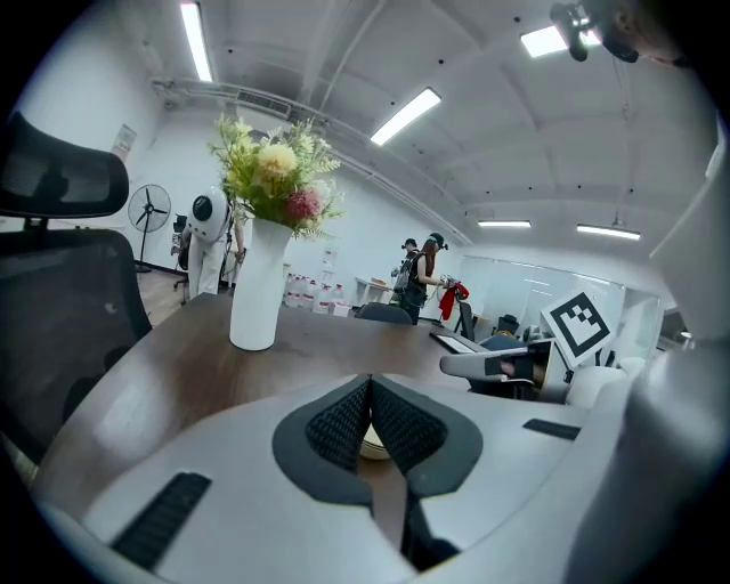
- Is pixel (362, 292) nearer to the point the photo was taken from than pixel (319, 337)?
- No
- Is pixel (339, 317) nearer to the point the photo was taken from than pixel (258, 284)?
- No
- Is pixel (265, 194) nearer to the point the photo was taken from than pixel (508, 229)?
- Yes
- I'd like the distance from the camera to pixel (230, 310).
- 39.1 cm
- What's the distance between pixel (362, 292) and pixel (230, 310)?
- 322.0 cm
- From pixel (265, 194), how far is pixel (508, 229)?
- 560.8 cm
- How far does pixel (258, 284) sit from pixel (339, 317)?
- 39.5 cm
